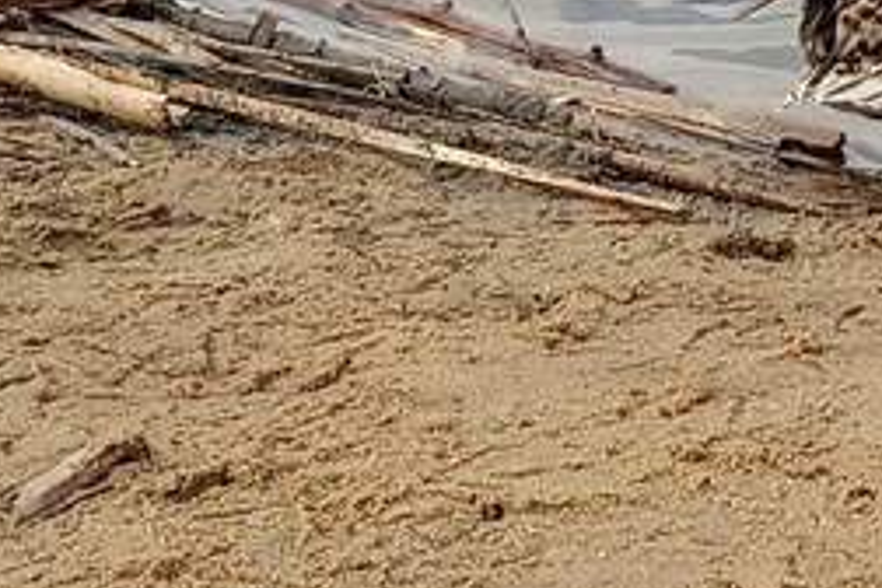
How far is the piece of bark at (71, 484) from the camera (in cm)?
373.4
